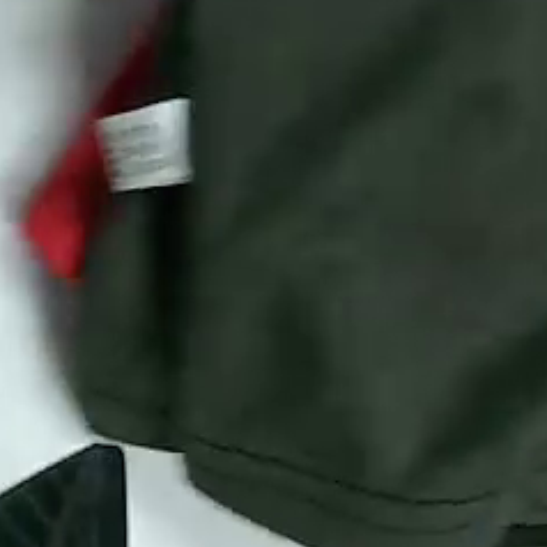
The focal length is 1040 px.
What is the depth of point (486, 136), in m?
0.18
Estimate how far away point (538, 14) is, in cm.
16.8
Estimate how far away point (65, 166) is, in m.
0.21
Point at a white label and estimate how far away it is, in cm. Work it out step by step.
Pixel: (145, 143)
Edge pixels: (103, 151), (188, 140)
Apparent size = sqrt((188 - 103)^2 + (151 - 140)^2) = 86 px
Physical size ≈ 1.6 cm
Depth = focal length * physical size / apparent size = 1040 * 1.6 / 86 = 19.3 cm
